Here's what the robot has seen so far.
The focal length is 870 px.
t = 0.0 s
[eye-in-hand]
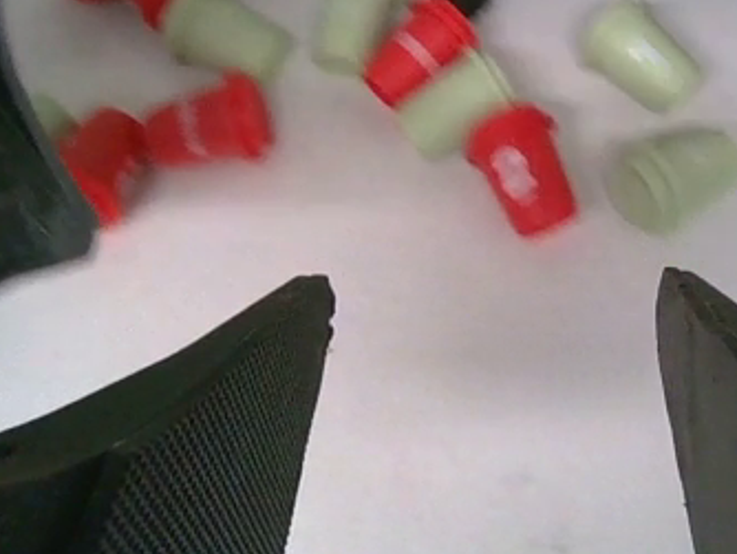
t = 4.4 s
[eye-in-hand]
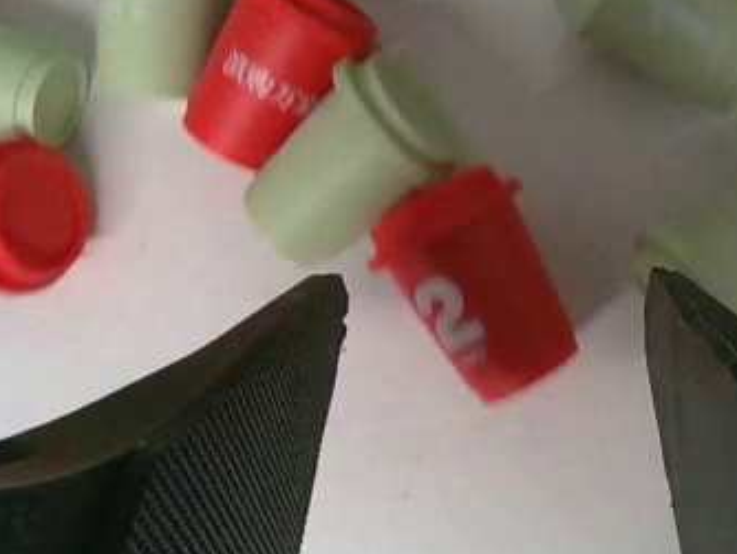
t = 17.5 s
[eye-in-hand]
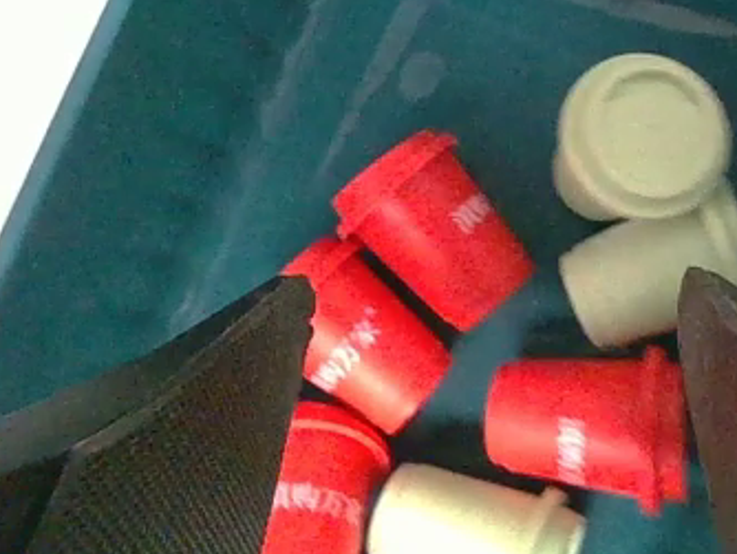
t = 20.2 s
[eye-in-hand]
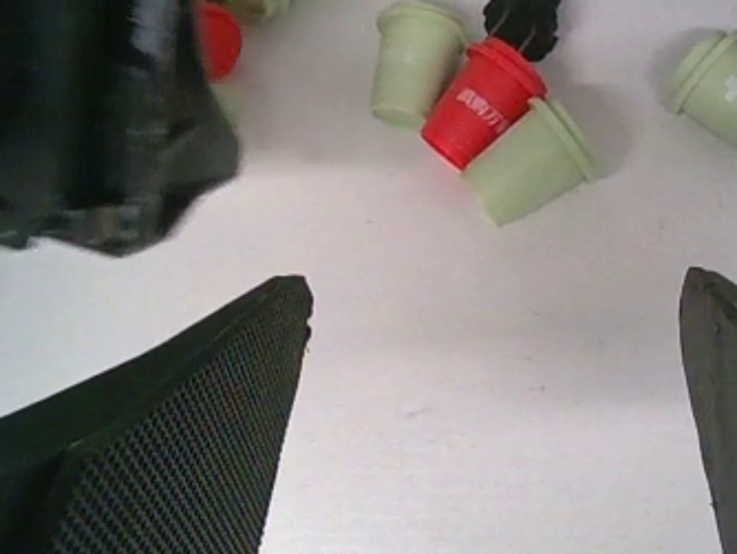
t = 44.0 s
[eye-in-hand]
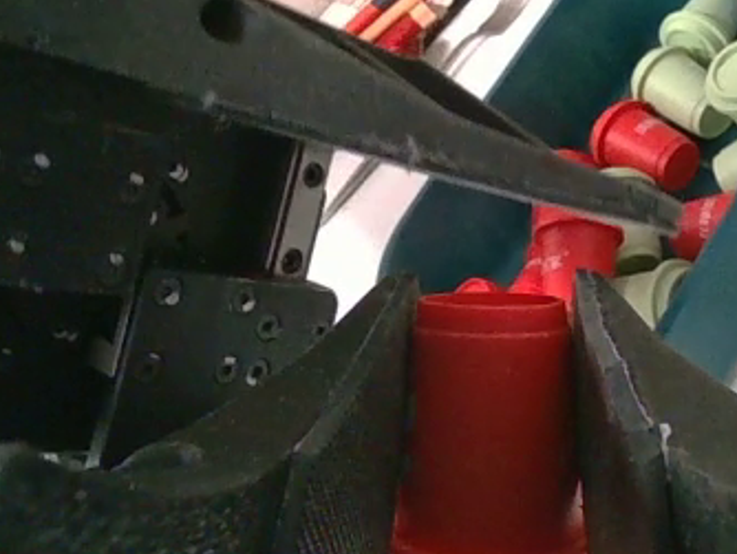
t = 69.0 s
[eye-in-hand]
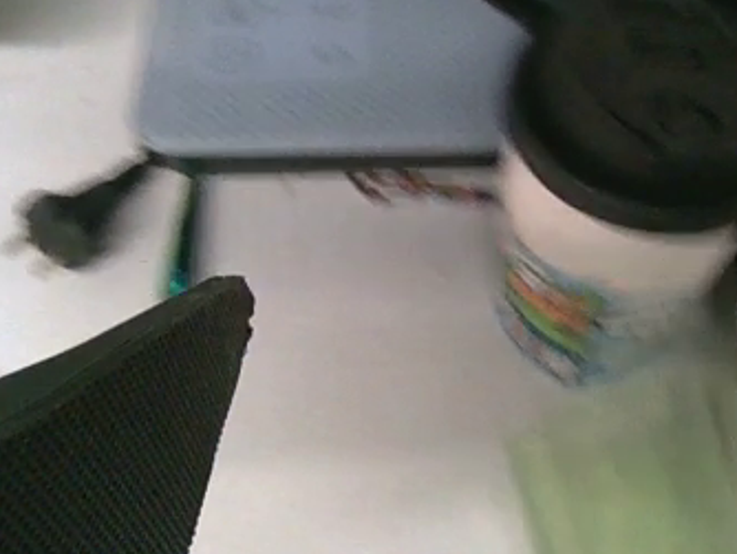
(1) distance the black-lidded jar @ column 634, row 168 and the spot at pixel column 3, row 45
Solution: The direct distance between the black-lidded jar @ column 634, row 168 and the spot at pixel column 3, row 45 works out to 30.5 centimetres.
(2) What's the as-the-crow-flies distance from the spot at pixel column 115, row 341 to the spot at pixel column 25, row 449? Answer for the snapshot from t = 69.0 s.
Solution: The distance separating the spot at pixel column 115, row 341 and the spot at pixel column 25, row 449 is roughly 2.9 centimetres.
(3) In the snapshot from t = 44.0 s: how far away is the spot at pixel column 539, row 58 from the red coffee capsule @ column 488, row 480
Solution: The Euclidean distance from the red coffee capsule @ column 488, row 480 to the spot at pixel column 539, row 58 measures 32.8 centimetres.
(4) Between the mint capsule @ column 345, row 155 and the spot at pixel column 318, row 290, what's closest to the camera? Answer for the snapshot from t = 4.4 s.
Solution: Out of the mint capsule @ column 345, row 155 and the spot at pixel column 318, row 290, closest to the camera is the spot at pixel column 318, row 290.
